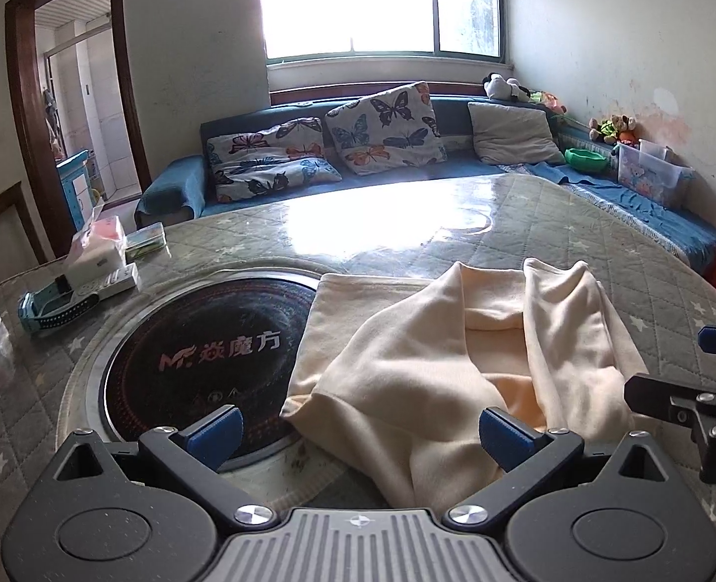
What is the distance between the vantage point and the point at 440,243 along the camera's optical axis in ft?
1.38

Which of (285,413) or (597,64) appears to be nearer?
(285,413)

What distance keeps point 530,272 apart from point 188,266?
38.7cm

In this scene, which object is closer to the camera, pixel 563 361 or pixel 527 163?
pixel 563 361

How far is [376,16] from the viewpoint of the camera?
2275mm

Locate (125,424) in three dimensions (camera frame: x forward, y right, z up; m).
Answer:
(0.229, -0.181, -0.099)

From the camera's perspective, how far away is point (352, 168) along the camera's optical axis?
1.82m

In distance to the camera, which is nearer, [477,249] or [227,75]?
[477,249]

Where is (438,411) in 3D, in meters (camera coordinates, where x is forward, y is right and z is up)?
(0.180, 0.042, -0.062)

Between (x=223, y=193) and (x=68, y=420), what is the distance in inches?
59.22

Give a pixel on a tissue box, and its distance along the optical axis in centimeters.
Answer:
[97,253], 38.6 centimeters

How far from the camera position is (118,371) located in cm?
27.8

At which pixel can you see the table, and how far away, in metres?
(533, 208), 0.514 metres

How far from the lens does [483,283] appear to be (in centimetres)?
31.9

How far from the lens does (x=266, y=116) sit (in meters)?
1.77

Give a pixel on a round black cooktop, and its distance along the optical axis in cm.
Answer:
(200,352), 29.5 cm

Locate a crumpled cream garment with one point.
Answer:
(458,358)

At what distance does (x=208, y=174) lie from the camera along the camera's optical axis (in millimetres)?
1713

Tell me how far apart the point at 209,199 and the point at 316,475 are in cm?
166.1

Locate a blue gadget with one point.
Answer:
[56, 303]

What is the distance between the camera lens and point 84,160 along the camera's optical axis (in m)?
2.59
